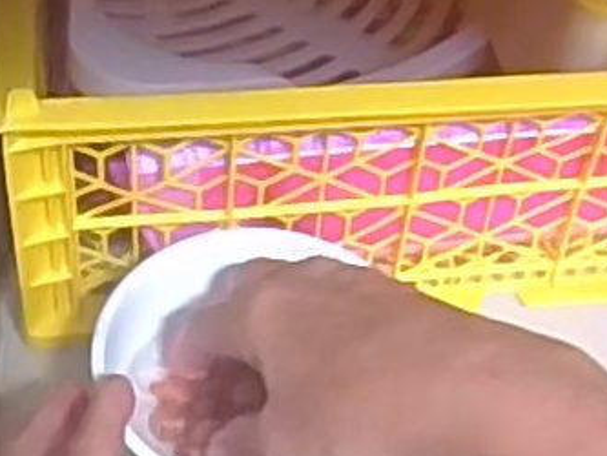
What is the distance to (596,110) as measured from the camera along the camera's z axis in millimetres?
459

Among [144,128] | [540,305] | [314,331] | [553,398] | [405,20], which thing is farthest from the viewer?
[405,20]

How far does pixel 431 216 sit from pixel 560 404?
0.185m

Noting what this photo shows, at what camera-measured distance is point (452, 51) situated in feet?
1.823

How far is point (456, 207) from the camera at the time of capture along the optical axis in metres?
0.487

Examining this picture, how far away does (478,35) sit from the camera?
1.811ft

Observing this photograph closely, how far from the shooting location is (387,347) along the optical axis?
0.339 m

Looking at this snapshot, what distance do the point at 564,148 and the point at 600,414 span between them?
186mm

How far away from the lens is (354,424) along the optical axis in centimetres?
34.2

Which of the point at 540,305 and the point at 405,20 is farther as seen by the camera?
the point at 405,20

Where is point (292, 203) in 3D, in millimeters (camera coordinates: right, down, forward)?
(-4, -10, 463)

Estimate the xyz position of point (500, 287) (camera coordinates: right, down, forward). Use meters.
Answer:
(0.085, 0.026, 0.523)

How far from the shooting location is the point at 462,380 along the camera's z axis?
321 mm

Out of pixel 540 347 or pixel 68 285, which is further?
pixel 68 285

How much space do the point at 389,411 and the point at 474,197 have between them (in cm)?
17.1

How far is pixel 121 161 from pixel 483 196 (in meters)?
0.149

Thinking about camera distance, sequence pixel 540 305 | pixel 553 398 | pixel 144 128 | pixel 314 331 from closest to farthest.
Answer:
pixel 553 398, pixel 314 331, pixel 144 128, pixel 540 305

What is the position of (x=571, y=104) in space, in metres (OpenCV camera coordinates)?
(0.101, -0.047, 0.455)

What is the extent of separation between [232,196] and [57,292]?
8.7 centimetres

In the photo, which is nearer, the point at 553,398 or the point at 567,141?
the point at 553,398

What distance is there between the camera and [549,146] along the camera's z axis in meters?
0.471

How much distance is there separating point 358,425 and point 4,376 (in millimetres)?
195

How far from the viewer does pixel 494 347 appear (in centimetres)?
33.1
